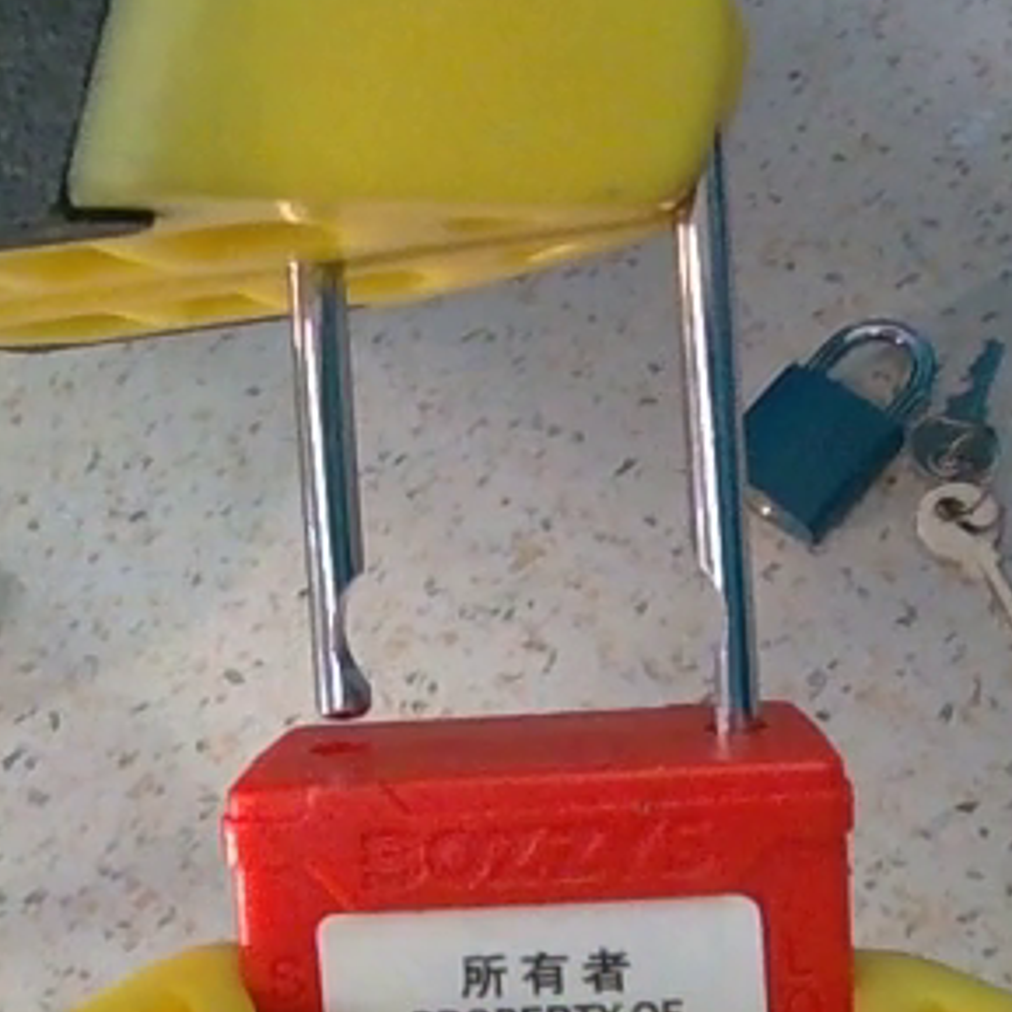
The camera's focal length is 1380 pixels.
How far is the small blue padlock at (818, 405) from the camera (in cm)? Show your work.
Physical size: about 2.4 cm
Opposite edges: (782, 375), (886, 463)
Apparent size = sqrt((886 - 782)^2 + (463 - 375)^2) = 136 px
Distance from the camera = focal length * physical size / apparent size = 1380 * 2.4 / 136 = 24.4 cm
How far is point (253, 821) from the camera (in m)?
0.08
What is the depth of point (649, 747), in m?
0.09
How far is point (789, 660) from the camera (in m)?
0.22
